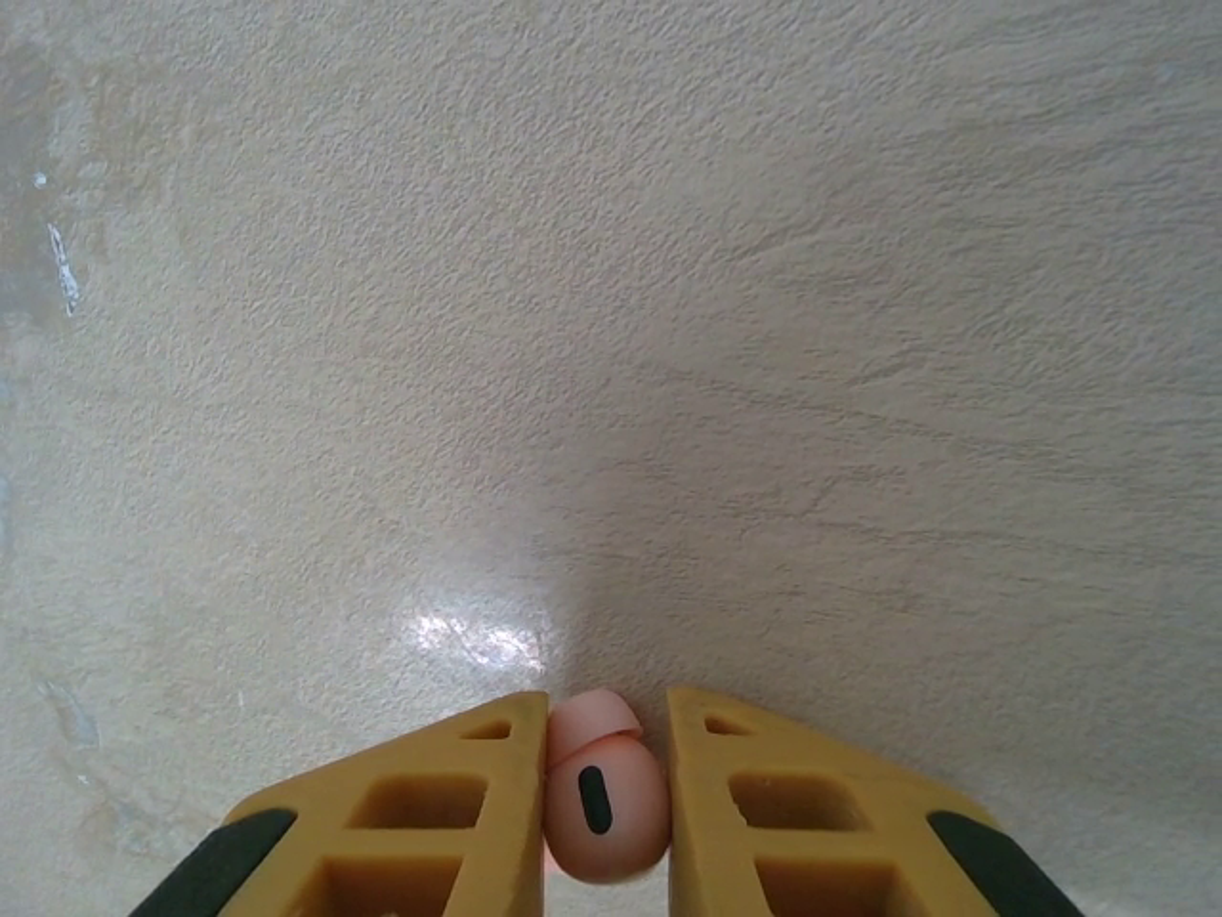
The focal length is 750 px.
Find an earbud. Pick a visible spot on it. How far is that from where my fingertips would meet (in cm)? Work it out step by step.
Where the fingertips would meet: at (612, 725), depth ≈ 9.4 cm
Earbud: at (608, 801), depth ≈ 8.1 cm
Ahead = object depth - fingertip depth = 8.1 - 9.4 = -1.3 cm
Right of the fingertips ≈ -0.1 cm
Down from the fingertips ≈ 0.4 cm
Straight-line distance = √(ahead² + right² + down²) = √((-1.3)² + (-0.1)² + 0.4²) = 1.4 cm
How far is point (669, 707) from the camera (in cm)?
8.6
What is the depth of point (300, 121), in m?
0.089
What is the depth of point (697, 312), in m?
0.081
